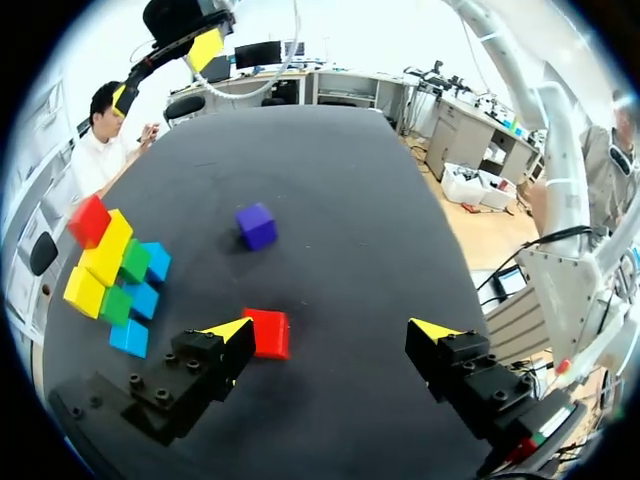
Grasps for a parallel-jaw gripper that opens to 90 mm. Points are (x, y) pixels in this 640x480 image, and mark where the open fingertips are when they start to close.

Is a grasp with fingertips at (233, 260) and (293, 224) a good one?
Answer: Yes

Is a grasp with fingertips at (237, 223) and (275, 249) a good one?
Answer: Yes

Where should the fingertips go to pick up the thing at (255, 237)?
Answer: [[235, 245], [278, 221]]

